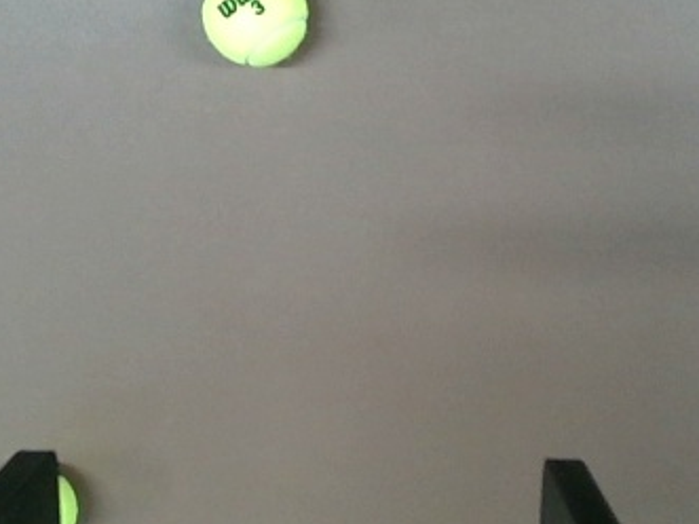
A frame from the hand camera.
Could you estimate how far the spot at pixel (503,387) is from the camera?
64.2 cm from the camera.
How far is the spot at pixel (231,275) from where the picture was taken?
Close to 62.2 cm.
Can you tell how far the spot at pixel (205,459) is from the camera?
That's 67.0 cm.
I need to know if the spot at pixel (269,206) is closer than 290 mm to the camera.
No
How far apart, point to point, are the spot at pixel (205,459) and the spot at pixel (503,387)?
It's about 24.4 cm.
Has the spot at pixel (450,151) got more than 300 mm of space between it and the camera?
Yes
